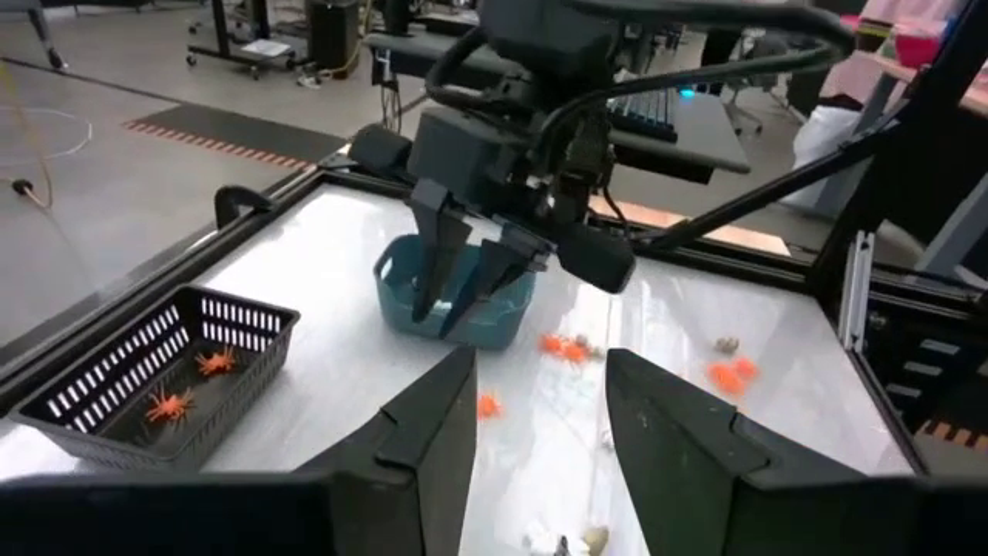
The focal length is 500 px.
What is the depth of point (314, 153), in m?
2.883
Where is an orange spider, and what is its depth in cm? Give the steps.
Location: (170, 408)
Edges: (155, 404), (193, 404)
Size in the image = 193 - 155 = 38 px
True size ≈ 2.7 cm
Distance from the camera = focal length * true size / size in the image = 500 * 2.7 / 38 = 35.5 cm
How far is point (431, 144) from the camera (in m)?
0.237
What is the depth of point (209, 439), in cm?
34.6
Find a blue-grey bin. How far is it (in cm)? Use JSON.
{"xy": [488, 331], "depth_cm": 46.9}
